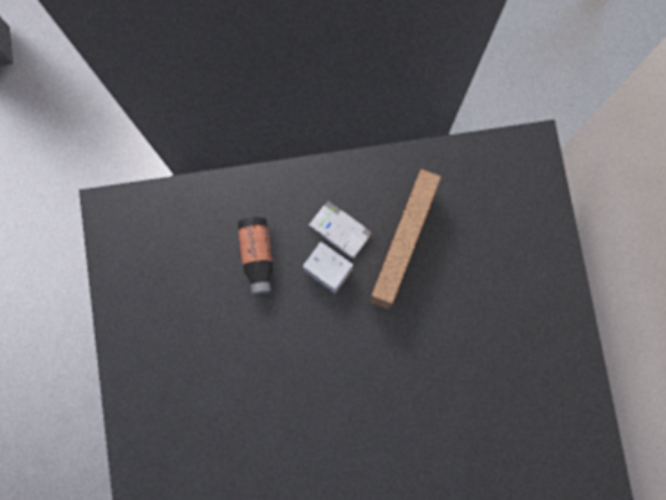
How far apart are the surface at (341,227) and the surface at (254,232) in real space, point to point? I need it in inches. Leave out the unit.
5.6
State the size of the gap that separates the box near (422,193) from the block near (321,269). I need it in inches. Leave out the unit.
1.8
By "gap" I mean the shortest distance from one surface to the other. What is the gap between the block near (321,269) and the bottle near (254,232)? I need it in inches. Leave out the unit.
2.0
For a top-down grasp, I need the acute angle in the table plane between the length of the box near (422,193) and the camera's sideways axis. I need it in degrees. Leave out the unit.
69
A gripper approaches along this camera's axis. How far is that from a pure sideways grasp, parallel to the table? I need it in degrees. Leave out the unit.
77
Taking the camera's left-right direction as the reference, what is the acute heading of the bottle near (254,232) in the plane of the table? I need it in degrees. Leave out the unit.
82
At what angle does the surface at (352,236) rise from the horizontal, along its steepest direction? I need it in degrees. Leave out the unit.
0
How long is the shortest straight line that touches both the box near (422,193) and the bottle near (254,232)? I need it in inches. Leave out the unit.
6.4
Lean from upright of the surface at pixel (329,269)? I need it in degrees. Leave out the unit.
90
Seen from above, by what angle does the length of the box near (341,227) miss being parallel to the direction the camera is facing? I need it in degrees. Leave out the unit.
51
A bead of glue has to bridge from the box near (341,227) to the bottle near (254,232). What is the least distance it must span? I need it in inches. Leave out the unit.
2.7
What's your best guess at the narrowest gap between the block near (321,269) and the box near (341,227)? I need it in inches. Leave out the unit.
0.7
